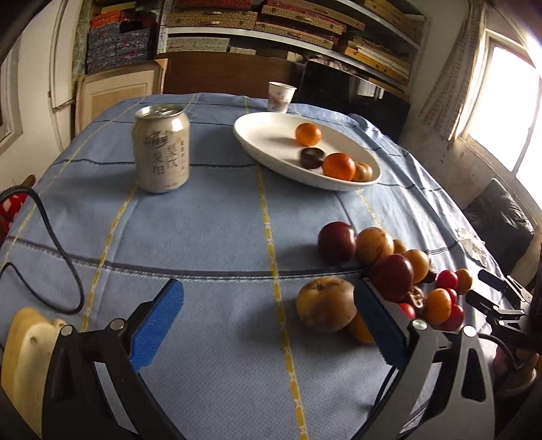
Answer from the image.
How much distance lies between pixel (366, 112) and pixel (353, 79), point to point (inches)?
10.9 in
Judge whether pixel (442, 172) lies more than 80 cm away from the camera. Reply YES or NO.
YES
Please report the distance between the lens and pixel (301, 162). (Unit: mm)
293 mm
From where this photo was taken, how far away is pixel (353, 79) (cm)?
108.3 cm
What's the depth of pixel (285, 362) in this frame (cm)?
12.2 cm
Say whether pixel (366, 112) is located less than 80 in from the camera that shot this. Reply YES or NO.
YES
